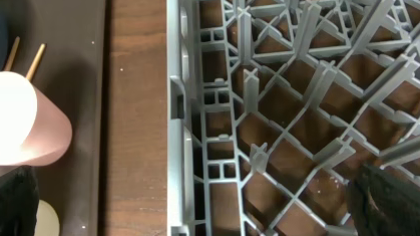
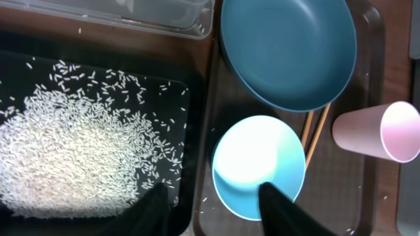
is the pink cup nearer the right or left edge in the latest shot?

Right.

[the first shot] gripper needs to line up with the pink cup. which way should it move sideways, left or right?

Left.

